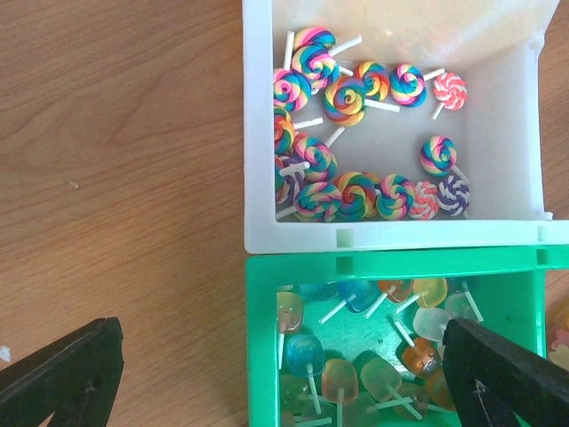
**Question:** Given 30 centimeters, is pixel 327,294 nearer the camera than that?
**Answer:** Yep.

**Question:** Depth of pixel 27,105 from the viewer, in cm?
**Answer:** It's roughly 17.2 centimeters from the lens.

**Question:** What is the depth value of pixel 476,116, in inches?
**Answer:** Close to 8.6 inches.

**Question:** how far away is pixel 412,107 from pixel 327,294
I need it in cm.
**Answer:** About 12.5 centimeters.

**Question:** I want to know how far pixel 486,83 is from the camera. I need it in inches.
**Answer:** About 8.2 inches.

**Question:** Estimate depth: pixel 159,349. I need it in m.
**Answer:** Around 0.182 meters.

